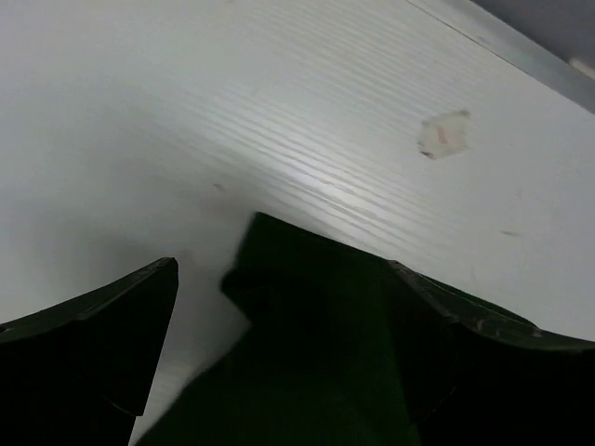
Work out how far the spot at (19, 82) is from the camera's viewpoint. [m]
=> 0.173 metres
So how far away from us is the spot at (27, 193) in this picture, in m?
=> 0.178 metres
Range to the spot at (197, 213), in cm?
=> 18.8 centimetres
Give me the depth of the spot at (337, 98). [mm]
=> 189 millimetres
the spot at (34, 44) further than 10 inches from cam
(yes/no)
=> No
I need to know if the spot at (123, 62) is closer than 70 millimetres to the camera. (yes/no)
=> No
